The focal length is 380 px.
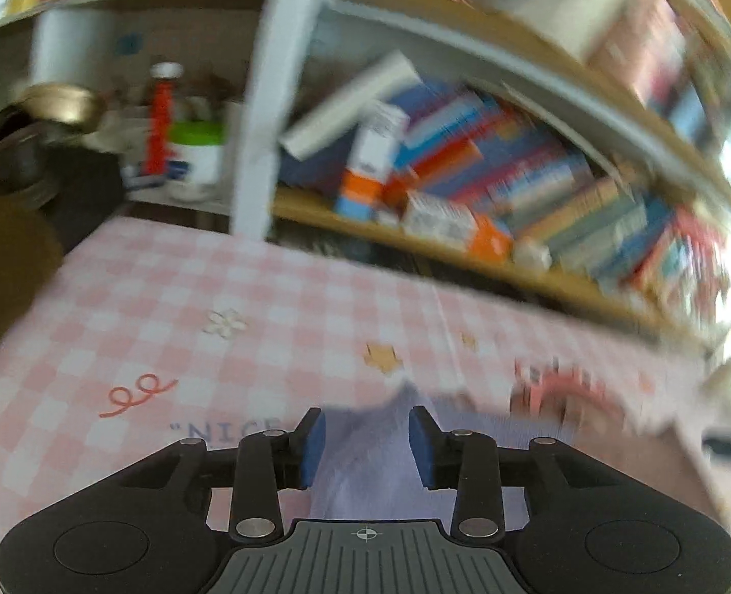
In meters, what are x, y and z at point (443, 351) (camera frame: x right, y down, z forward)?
(0.074, 0.051, 0.353)

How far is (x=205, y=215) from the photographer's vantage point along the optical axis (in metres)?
0.466

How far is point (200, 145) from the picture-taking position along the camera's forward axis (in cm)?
42.2

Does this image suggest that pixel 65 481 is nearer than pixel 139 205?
Yes

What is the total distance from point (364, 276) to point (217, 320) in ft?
0.590

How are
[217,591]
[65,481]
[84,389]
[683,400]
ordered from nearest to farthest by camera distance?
[217,591]
[65,481]
[84,389]
[683,400]

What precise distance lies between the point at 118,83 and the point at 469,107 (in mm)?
563

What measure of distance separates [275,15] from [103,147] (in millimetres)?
302

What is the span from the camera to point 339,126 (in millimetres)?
360

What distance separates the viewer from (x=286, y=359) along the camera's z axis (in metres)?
0.291

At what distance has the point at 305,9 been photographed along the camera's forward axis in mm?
290

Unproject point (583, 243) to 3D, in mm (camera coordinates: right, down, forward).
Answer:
(338, -90, 521)

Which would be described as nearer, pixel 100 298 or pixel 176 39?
pixel 100 298

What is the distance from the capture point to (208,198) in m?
0.465

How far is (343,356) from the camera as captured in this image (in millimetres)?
311

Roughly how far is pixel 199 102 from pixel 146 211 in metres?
0.182

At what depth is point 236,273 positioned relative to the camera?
366mm

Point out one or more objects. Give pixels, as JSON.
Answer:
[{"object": "garment", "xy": [367, 462]}]
